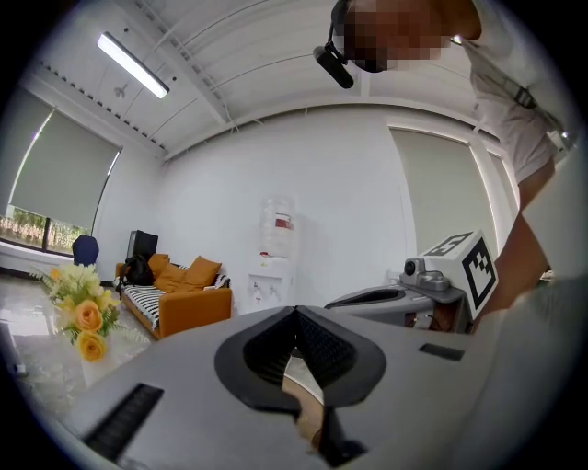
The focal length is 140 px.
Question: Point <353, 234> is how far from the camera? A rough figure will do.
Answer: 43 inches

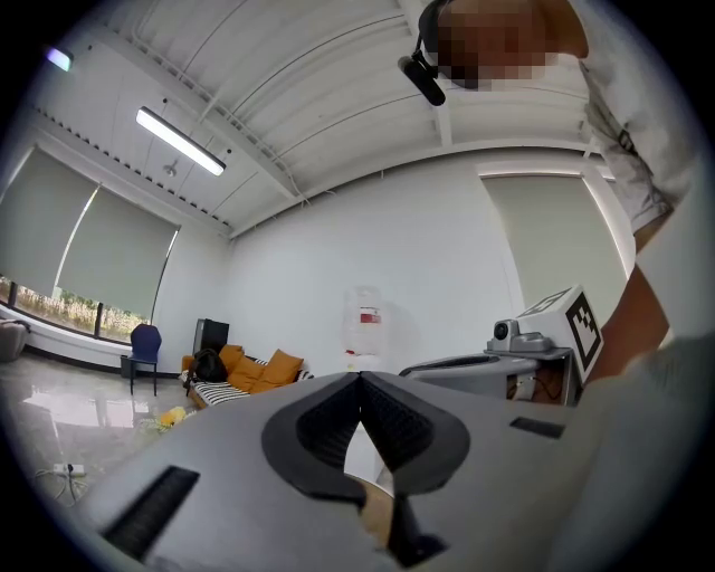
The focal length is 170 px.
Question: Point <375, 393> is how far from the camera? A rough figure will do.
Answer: 3 inches

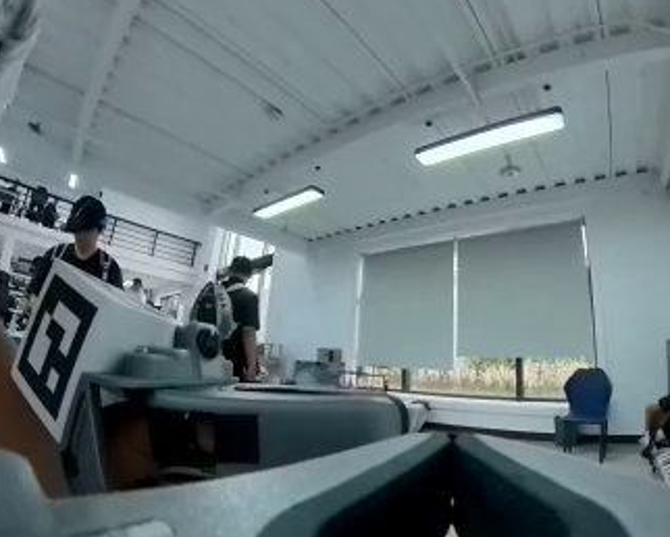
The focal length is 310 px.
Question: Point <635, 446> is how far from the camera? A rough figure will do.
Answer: 73 inches

